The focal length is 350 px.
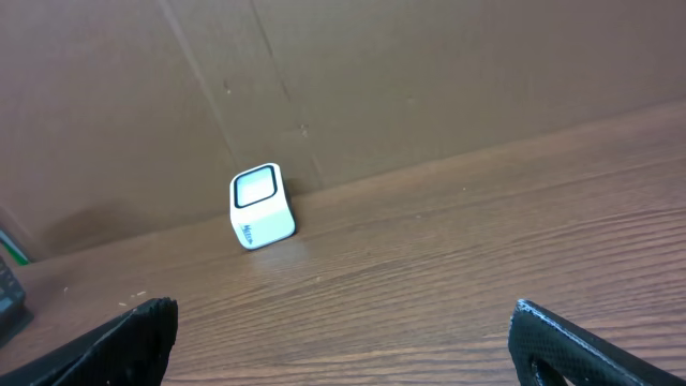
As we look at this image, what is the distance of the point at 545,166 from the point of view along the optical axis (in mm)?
486

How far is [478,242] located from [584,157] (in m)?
0.22

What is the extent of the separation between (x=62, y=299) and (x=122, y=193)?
0.23m

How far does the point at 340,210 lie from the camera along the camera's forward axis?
56.9cm

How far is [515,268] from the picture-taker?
339 mm

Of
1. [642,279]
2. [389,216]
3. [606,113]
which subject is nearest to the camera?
[642,279]

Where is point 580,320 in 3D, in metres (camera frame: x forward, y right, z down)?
(0.271, 0.189, 0.101)

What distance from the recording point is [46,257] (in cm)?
87.0

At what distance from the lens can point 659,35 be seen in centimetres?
49.3

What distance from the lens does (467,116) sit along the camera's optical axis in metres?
0.58

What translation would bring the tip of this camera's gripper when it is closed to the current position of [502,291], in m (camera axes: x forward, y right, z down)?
(0.226, 0.150, 0.057)

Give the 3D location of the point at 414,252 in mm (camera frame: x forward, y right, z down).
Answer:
(414, 88, 72)

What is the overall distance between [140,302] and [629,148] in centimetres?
71.8

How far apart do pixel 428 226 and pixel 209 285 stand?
0.32 m

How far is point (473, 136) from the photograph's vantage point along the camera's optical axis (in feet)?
1.95

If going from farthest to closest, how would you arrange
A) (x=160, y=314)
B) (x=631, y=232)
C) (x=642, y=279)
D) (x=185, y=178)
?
1. (x=185, y=178)
2. (x=631, y=232)
3. (x=642, y=279)
4. (x=160, y=314)

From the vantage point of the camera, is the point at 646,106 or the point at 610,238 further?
the point at 646,106

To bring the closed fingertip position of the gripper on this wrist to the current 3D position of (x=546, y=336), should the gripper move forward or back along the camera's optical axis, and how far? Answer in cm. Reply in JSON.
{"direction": "back", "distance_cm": 1.7}

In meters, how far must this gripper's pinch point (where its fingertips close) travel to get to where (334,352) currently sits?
0.25

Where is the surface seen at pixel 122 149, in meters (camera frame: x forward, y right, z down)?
(0.695, -0.437, -0.084)

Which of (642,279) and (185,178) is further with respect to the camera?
(185,178)

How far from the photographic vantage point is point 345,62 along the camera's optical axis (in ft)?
1.85

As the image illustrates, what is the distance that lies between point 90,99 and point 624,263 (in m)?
0.84

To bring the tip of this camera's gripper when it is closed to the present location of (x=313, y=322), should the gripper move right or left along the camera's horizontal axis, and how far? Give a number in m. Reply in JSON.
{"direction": "left", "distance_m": 0.028}

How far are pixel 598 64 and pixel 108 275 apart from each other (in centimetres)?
90.3

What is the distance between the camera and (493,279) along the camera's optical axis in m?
0.34

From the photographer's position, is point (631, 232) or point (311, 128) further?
point (311, 128)
